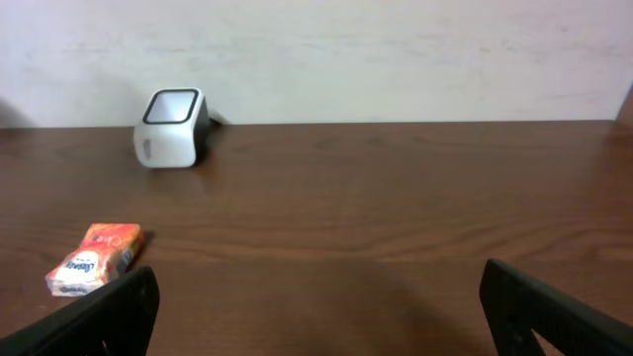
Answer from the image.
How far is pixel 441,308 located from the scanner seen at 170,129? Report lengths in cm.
40.3 cm
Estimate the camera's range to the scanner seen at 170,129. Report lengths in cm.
45.4 cm
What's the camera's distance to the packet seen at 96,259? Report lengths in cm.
28.1 cm
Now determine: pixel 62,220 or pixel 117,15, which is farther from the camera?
pixel 117,15
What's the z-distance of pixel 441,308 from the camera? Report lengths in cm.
27.0 cm
